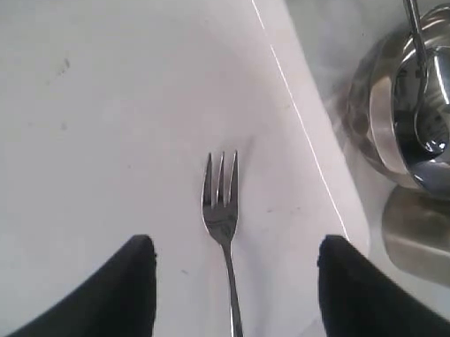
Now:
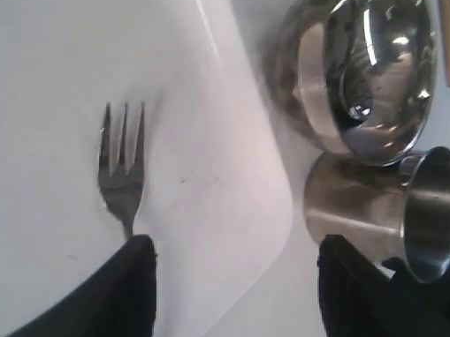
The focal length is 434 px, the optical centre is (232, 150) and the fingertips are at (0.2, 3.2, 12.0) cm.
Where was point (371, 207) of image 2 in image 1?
out of view
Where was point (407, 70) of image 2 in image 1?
out of view
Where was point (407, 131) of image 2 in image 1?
out of view
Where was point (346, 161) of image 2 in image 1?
[420, 194]
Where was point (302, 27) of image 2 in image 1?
[374, 77]
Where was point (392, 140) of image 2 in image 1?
out of view
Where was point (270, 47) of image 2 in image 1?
[345, 96]
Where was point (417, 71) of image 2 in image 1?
out of view
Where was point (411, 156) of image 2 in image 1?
out of view
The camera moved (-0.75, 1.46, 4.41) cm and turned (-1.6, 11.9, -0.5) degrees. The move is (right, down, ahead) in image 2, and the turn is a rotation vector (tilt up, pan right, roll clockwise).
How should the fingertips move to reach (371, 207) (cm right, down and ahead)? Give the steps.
Same point in image 1: out of view, so can't triangulate
Depth by eye ≈ 25.7 cm
Right of the camera = (x − centre x) × depth ÷ focal length = (371 − 232) × 25.7 ÷ 434 = 8.2 cm
Down from the camera = (y − centre y) × depth ÷ focal length = (207 − 150) × 25.7 ÷ 434 = 3.4 cm
Offset = (right, down, depth) − fingertips = (8.2, 3.4, 25.7) − (0.2, 3.2, 12.0) = (8.0, 0.2, 13.7) cm
Would closing now pinch that exact spot? no
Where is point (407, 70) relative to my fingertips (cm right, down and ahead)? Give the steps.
Same point in image 1: out of view, so can't triangulate
Depth by eye ≈ 26.9 cm
Right of the camera = (x − centre x) × depth ÷ focal length = (407 − 232) × 26.9 ÷ 434 = 10.8 cm
Down from the camera = (y − centre y) × depth ÷ focal length = (70 − 150) × 26.9 ÷ 434 = -5.0 cm
Offset = (right, down, depth) − fingertips = (10.8, -5.0, 26.9) − (0.2, 3.2, 12.0) = (10.6, -8.2, 14.9) cm
Would closing now pinch that exact spot? no
